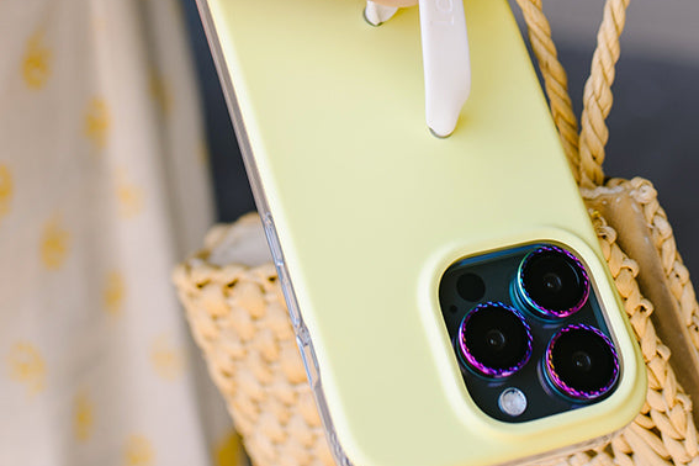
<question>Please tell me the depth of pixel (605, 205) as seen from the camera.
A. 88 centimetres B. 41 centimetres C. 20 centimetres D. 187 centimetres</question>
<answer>B.</answer>
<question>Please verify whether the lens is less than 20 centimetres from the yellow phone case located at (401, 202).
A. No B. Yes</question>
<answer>A.</answer>
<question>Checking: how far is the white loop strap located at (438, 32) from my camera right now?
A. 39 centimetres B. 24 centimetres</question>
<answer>A.</answer>
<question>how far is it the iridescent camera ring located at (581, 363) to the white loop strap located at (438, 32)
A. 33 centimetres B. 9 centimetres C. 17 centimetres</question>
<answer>B.</answer>
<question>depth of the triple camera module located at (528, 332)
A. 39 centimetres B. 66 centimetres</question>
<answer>A.</answer>
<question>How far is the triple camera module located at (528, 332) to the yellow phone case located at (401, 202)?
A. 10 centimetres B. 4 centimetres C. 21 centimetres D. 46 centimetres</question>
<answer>B.</answer>
